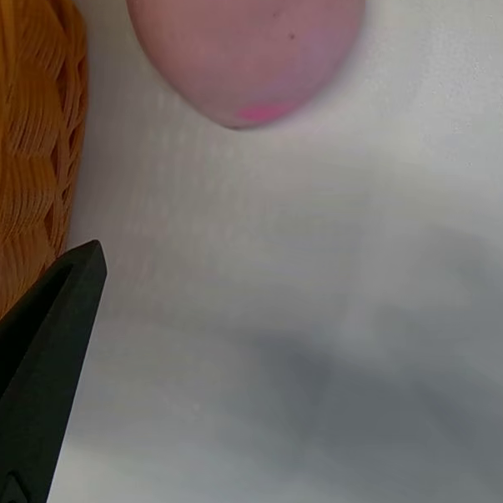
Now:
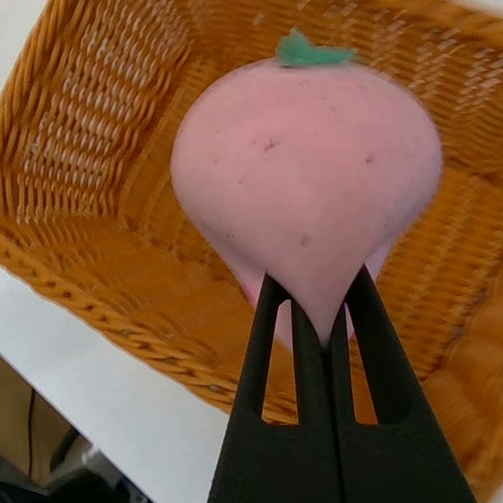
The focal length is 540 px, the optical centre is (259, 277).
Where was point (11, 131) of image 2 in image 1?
out of view
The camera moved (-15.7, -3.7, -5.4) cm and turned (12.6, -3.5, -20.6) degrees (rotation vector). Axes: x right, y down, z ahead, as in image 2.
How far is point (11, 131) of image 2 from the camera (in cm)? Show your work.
In image 1: out of view, so can't triangulate
Depth ≈ 27.8 cm
